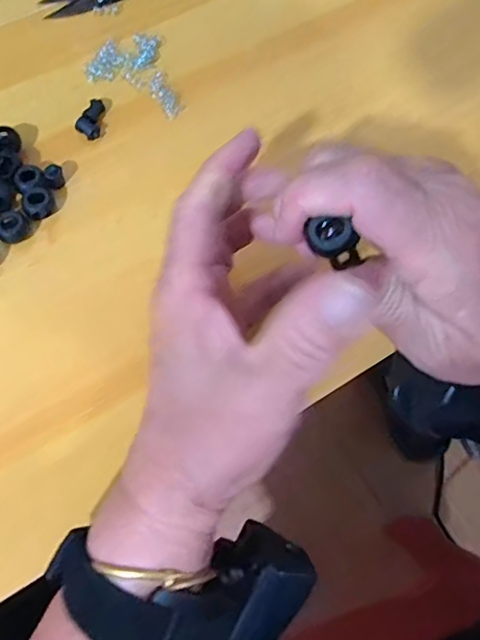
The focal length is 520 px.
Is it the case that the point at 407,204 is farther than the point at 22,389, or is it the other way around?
the point at 22,389

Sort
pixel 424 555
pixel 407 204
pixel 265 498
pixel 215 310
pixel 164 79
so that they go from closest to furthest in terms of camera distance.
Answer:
pixel 407 204
pixel 215 310
pixel 164 79
pixel 424 555
pixel 265 498

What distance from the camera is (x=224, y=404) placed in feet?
0.540

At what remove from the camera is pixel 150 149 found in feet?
0.951

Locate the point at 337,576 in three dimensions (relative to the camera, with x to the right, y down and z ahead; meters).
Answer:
(0.115, 0.312, 0.712)

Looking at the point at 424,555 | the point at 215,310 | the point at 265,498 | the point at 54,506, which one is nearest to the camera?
the point at 215,310

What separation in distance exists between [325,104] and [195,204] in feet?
0.551

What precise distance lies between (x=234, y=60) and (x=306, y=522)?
22.95 inches

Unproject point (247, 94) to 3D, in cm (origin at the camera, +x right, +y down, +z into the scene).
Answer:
(0.4, -13.8, 30.8)

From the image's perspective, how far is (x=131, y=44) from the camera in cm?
30.3

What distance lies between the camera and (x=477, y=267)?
16.4 cm

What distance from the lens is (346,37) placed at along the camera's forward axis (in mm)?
329

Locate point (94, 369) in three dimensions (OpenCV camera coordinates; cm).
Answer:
(-7.2, 2.4, 25.7)

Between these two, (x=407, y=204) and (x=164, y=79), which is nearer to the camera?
(x=407, y=204)

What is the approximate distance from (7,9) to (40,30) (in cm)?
3.0

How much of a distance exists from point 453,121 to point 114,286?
0.735 feet

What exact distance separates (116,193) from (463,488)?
633 mm

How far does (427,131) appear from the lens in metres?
0.317

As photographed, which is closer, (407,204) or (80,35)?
(407,204)

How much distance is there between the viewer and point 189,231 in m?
0.188

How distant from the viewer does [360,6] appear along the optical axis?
1.099ft

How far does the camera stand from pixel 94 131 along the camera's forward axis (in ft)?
0.923

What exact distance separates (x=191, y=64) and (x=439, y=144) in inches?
6.13
